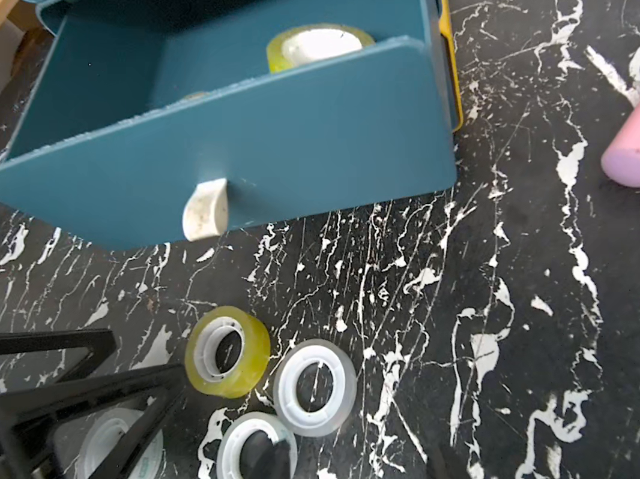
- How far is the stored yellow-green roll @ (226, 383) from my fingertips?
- around 156 millimeters
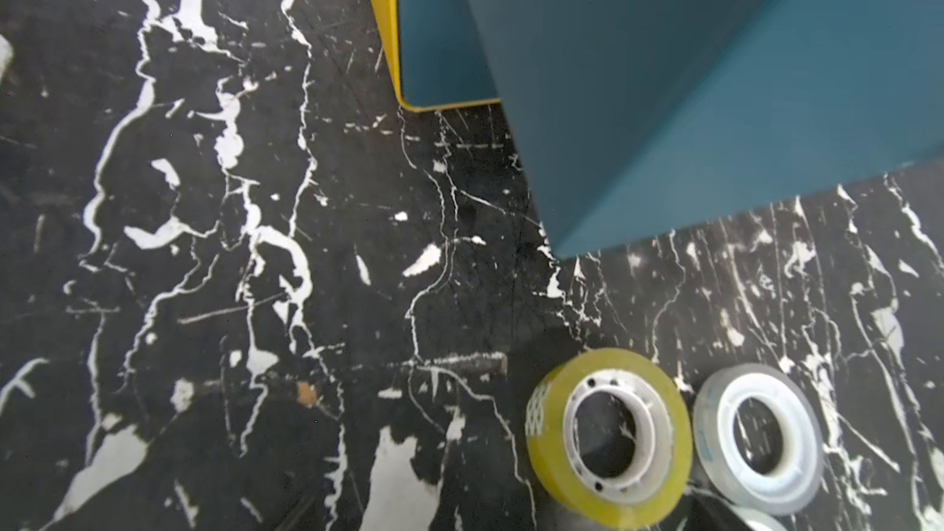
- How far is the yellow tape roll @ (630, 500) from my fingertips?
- around 42 millimeters
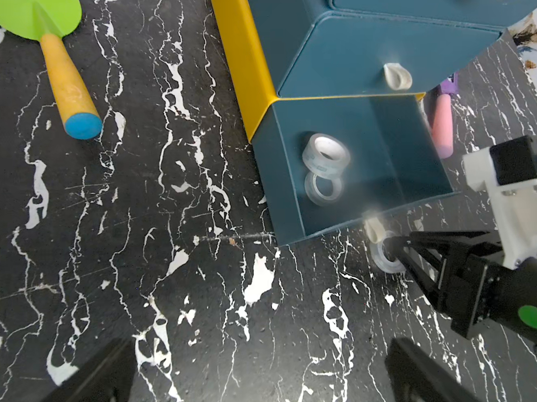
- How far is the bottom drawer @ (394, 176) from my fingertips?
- around 299 millimeters
